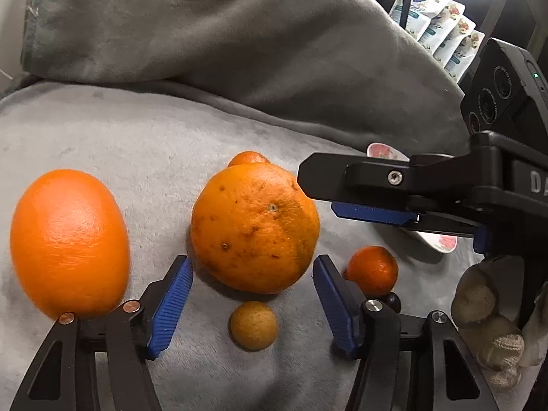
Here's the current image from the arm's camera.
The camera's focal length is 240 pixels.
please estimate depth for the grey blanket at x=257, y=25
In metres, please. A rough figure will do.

0.19

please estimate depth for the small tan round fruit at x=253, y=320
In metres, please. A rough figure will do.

0.11

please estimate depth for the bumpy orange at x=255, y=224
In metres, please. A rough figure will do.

0.11

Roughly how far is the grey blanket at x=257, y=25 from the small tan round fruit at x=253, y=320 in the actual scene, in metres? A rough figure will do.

0.24

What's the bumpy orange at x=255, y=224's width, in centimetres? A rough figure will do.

7

